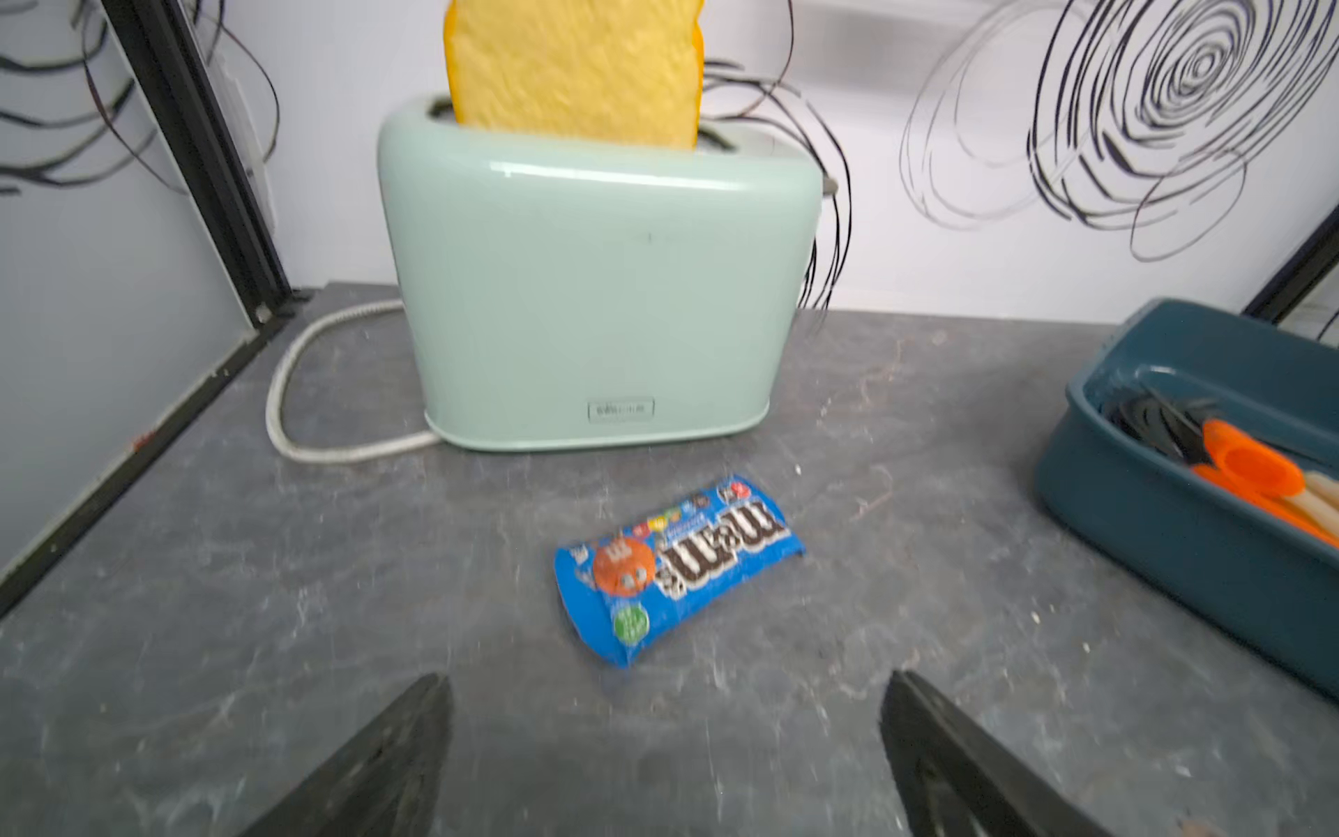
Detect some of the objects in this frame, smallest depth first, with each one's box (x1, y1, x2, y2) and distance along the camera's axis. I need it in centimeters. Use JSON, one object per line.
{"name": "yellow bread slice", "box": [444, 0, 704, 149], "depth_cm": 20.0}
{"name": "mint green toaster", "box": [378, 98, 823, 451], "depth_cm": 22.2}

